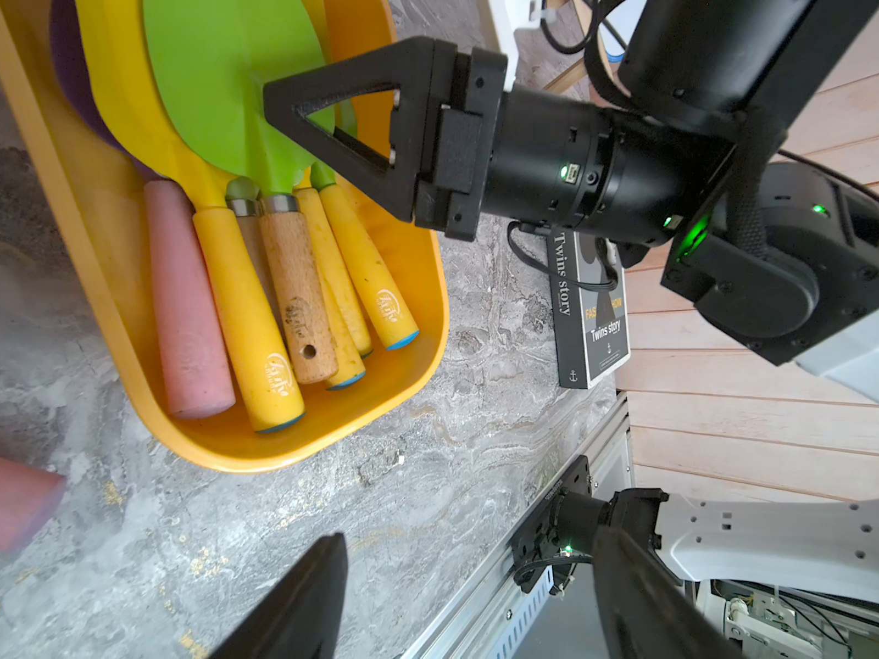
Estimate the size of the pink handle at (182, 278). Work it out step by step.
True size ~ 9.8 cm
Endpoints: (167, 180), (204, 417)
Size in the image = sqrt((204 - 167)**2 + (417 - 180)**2) = 240 px
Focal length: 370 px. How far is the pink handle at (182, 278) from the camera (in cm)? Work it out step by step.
Depth = focal length * true size / size in the image = 370 * 9.8 / 240 = 15.1 cm
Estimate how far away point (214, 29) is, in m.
0.15
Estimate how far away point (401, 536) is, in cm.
29.4
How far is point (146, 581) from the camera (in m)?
0.18
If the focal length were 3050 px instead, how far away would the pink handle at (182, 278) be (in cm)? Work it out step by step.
Depth = focal length * true size / size in the image = 3050 * 9.8 / 240 = 124.5 cm
